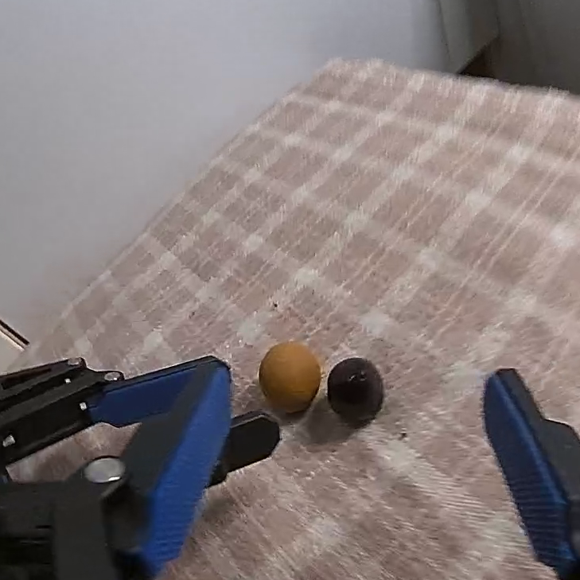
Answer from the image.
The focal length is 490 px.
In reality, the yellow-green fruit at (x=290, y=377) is 2.5cm wide.
